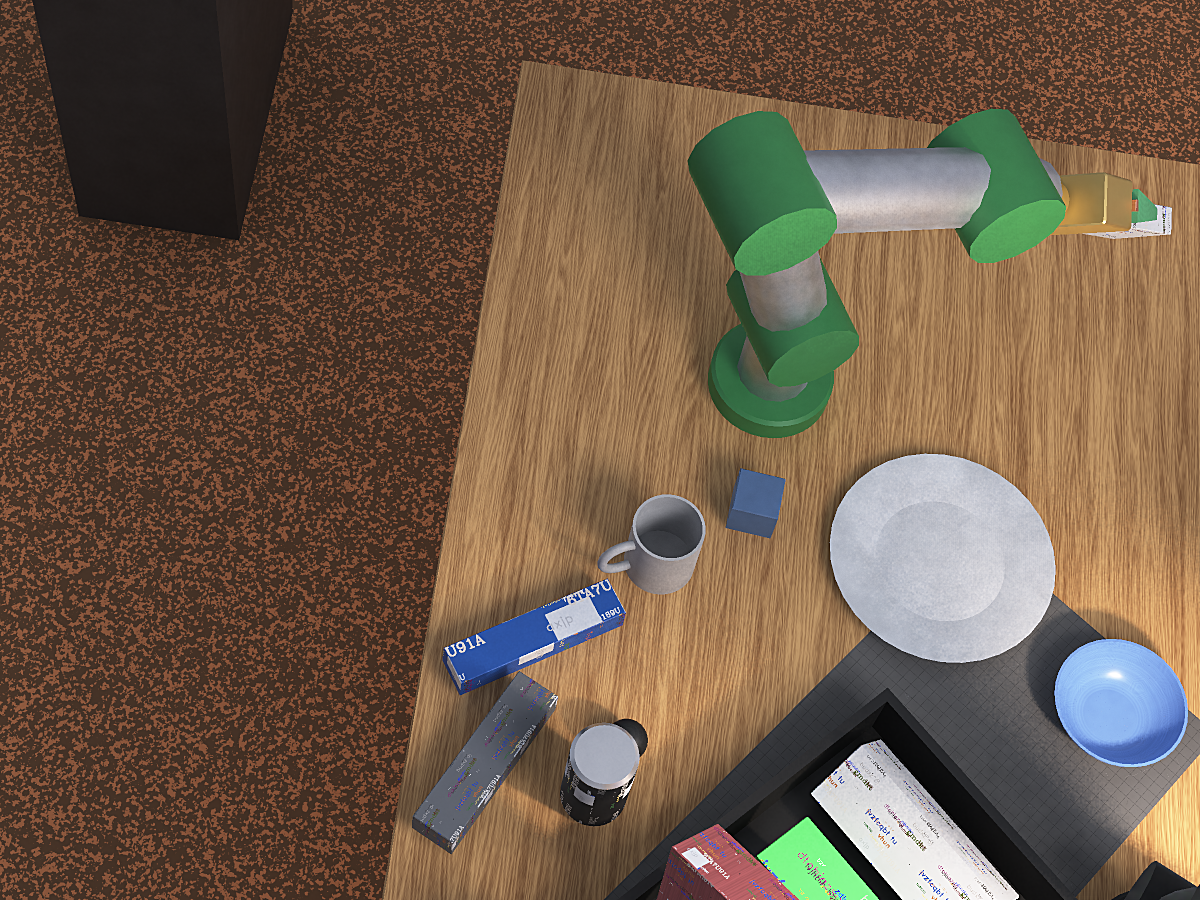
Quick one: depth of the box located at <533, 636>? Round it.
The camera is separated from the box located at <533, 636> by 7 feet.
Tell me the distance from the camera to the mug located at <660, 545>. Round it.
The mug located at <660, 545> has a depth from the camera of 7 feet.
Does the spot at pixel <931, 609> appear deeper in the image than the spot at pixel <735, 860>?
yes
Compare the depth of the spot at pixel <699, 543> and the spot at pixel <684, 103>; which is closer to the camera?
Of the spot at pixel <699, 543> and the spot at pixel <684, 103>, the camera is closer to the spot at pixel <699, 543>.
